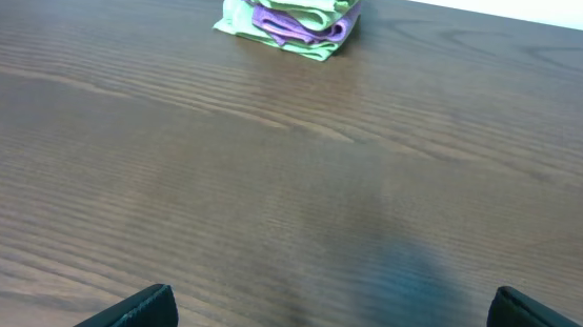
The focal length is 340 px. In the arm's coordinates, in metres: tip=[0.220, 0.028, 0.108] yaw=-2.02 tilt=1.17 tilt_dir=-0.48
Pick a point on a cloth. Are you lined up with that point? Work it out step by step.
Cloth: at (235, 24)
Spot straight below the gripper: below the image
Offset right in the image ≈ -0.108 m
Offset up in the image ≈ 0.374 m
Image right, in the arm's axes = (cos(yaw), sin(yaw)) = (cos(-2.02), sin(-2.02)) = (-0.434, -0.901)
Image up, in the arm's axes = (-sin(yaw), cos(yaw)) = (0.901, -0.434)
Move = offset right × image right + offset up × image up = -0.108 × (-0.434, -0.901) + 0.374 × (0.901, -0.434) = (0.384, -0.065) m
New position = tip + move = (0.220, 0.028) + (0.384, -0.065) = (0.604, -0.037) m
Length of the move = √(0.384² + (-0.065)²) = 0.389 m
Lined up (within 0.02 m)? 0.389 ≥ 0.02, so no
